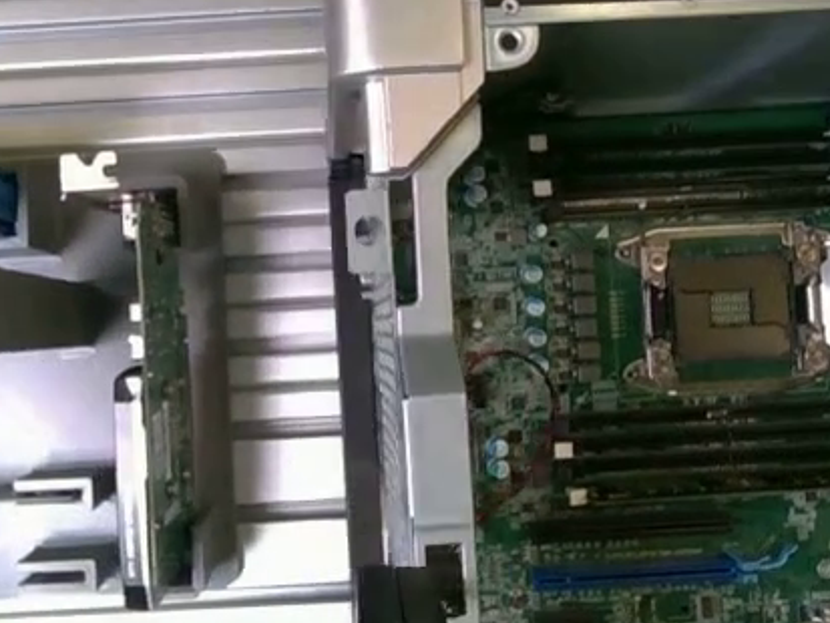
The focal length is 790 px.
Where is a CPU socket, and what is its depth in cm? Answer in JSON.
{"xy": [730, 290], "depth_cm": 36.1}
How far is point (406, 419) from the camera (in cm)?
21.0
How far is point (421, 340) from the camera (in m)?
0.225
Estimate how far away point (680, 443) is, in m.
0.355
